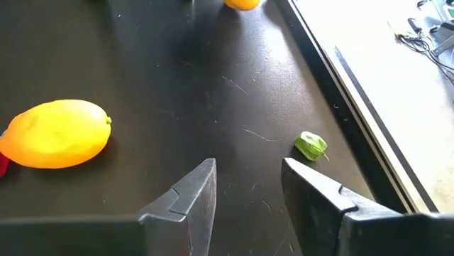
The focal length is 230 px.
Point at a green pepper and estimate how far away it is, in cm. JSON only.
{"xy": [311, 145], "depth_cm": 28.2}
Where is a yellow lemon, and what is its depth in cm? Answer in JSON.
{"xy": [55, 136], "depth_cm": 18.0}
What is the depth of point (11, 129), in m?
0.178
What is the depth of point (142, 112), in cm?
26.4
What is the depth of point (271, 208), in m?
0.254
